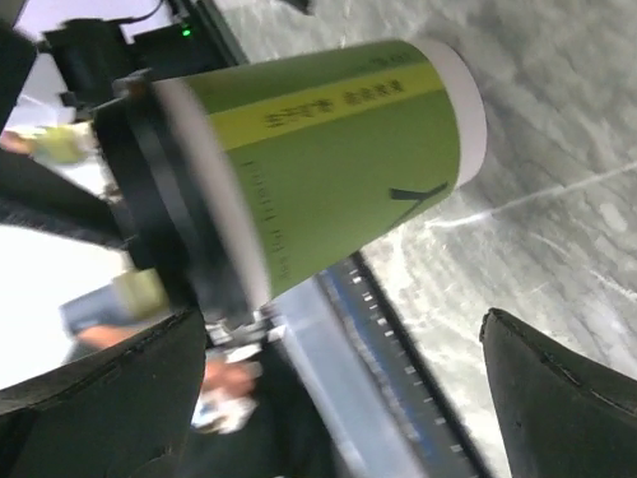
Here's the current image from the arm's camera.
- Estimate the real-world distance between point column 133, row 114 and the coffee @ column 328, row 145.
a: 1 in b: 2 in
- b
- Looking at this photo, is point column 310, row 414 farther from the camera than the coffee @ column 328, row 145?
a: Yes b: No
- a
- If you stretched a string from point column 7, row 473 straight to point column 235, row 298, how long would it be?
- 3 in
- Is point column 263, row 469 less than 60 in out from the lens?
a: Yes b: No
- a
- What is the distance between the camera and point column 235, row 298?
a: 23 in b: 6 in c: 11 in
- b
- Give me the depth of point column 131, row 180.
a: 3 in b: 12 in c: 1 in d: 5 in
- d
